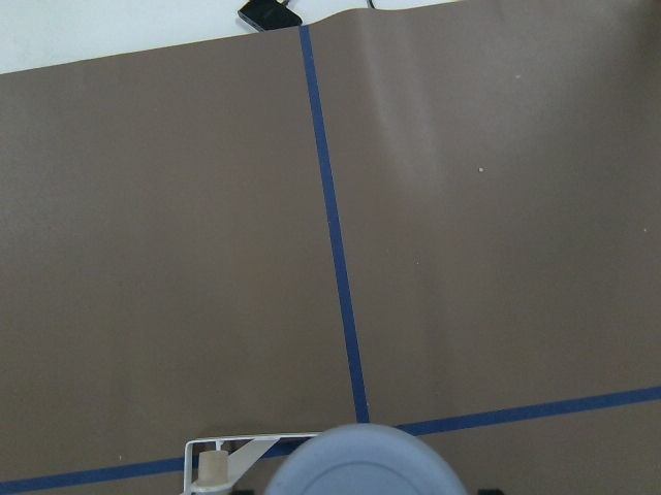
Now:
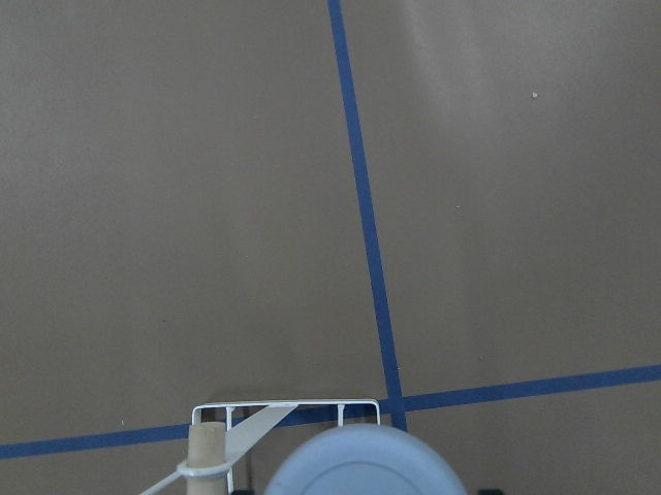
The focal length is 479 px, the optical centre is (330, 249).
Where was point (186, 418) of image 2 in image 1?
[178, 452]
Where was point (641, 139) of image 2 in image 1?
[568, 208]
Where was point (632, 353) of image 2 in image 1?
[564, 389]
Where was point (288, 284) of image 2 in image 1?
[272, 330]
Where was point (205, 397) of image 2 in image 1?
[196, 433]
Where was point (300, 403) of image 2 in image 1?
[281, 437]
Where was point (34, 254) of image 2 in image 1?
[41, 303]
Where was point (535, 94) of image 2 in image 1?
[482, 168]
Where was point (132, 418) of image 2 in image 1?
[129, 453]
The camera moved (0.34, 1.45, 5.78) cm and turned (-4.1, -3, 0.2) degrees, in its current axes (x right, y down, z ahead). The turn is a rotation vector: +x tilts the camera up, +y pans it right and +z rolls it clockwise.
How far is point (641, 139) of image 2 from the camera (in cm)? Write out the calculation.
Match in image 1: (568, 208)
Lens distortion: small
Corrected for the turn = (568, 208) rotated by (4.1, 3, -0.2) degrees = (602, 171)
Disparity in x = 602 - 641 = -39 px
Pixels from centre = 602 - 330 = 272 px
Depth = (focal length · move right - pixels from centre · move ahead) / disparity = (479 · 0.34 - 272 · 5.78) / (-39) = (162.86 - 1572.16) / (-39) = -1409.3 / (-39) = 36.1 cm
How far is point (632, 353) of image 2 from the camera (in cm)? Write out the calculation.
Match in image 1: (564, 389)
Lens distortion: small
Corrected for the turn = (564, 389) rotated by (4.1, 3, -0.2) degrees = (592, 355)
Disparity in x = 592 - 632 = -40 px
Pixels from centre = 592 - 330 = 262 px
Depth = (focal length · move right - pixels from centre · move ahead) / disparity = (479 · 0.34 - 262 · 5.78) / (-40) = (162.86 - 1514.36) / (-40) = -1351.5 / (-40) = 33.8 cm
